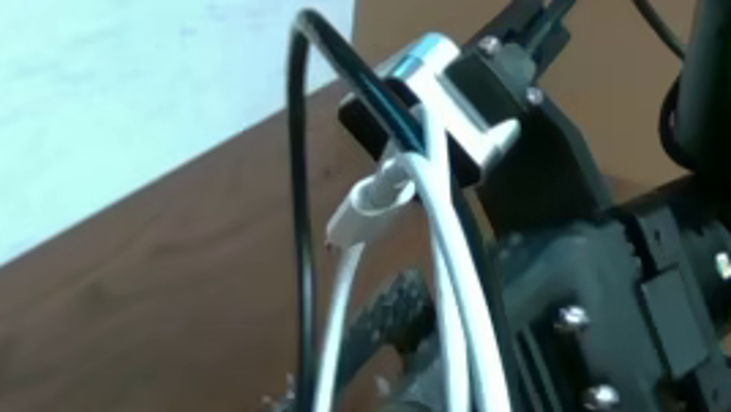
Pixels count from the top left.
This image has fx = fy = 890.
Prompt: What's the camera depth reading for the spot at (244, 266)? Measure in cm. Just the number.
Response: 72.9

Prompt: What depth does the camera see the spot at (691, 121) at? Measure in cm. Just the number.
Response: 26.6

Prompt: Depth reading at the spot at (658, 279)? Measure in cm. Just the number.
Response: 22.0

